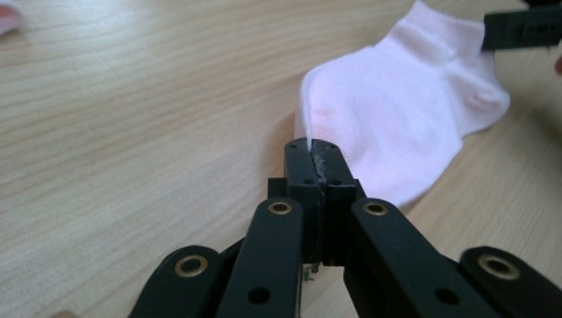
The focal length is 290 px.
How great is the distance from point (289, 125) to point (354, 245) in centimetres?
8.6

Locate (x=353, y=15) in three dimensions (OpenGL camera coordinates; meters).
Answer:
(0.056, 0.113, -0.224)

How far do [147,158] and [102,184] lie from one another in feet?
0.061

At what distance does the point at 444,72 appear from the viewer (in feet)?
0.624

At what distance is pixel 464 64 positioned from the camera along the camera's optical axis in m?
0.191

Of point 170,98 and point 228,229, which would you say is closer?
point 228,229

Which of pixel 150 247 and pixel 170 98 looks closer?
pixel 150 247

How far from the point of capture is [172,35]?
15.3cm

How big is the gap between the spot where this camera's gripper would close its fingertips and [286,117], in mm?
48

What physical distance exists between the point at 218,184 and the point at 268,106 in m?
0.052

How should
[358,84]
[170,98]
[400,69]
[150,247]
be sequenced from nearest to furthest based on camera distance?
[150,247], [170,98], [358,84], [400,69]

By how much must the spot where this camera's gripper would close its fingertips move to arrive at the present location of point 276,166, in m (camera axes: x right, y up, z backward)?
(-0.012, 0.004, -0.020)

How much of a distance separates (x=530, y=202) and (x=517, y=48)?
0.323 feet

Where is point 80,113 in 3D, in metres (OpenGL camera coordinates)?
(-0.082, 0.019, -0.116)

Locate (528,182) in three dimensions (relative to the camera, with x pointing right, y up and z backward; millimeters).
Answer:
(165, -15, -191)

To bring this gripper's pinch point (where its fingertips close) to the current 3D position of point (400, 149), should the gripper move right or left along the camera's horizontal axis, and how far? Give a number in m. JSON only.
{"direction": "right", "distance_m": 0.052}

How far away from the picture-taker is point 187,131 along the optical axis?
5.03 inches

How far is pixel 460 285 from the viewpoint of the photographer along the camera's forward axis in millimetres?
48

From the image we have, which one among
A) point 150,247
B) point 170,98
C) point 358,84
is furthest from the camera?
point 358,84

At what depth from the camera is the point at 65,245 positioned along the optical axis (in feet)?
0.305

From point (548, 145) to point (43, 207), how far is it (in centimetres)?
31.7

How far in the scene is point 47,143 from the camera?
4.18 inches

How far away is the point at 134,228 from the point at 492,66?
23.1 centimetres

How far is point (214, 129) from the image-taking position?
5.22 inches

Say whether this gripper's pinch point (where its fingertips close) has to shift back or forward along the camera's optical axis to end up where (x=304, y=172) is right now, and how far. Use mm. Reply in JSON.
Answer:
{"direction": "back", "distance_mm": 29}

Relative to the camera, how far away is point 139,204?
0.106 metres
